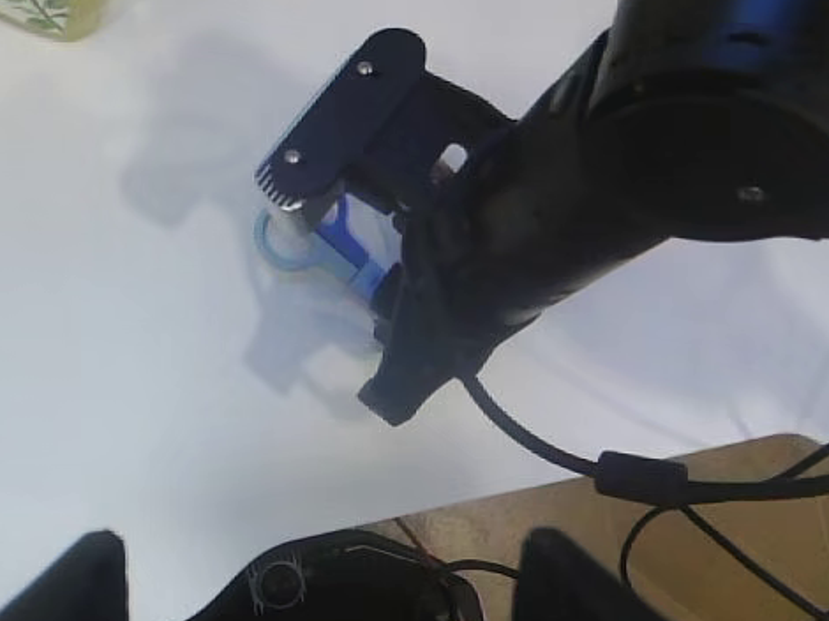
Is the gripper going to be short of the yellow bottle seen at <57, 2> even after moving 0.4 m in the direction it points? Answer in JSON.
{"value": false}

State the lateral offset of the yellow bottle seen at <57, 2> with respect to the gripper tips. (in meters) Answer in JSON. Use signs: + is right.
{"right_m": -0.110}

